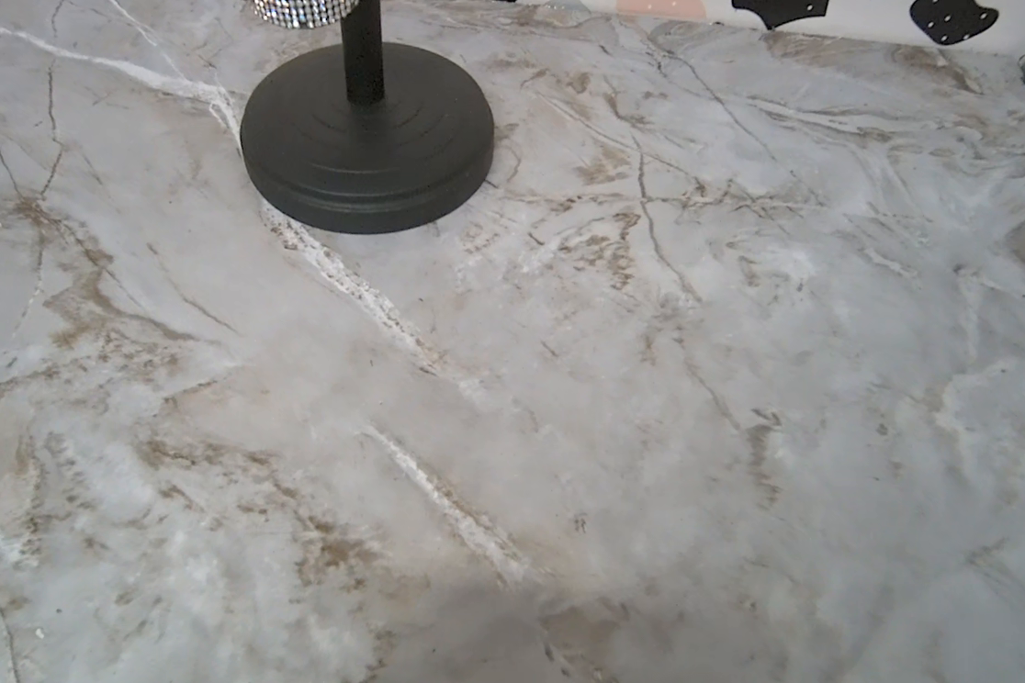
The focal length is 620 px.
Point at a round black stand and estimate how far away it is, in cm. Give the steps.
Location: (378, 167)
Edge pixels: (241, 147), (493, 131)
Size in the image = sqrt((493 - 241)**2 + (147 - 131)**2) = 253 px
Real size ~ 10.7 cm
Distance from the camera = focal length * real size / size in the image = 620 * 10.7 / 253 = 26.2 cm
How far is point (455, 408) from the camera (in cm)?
21.4
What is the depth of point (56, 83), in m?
0.304
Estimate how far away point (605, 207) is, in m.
0.269
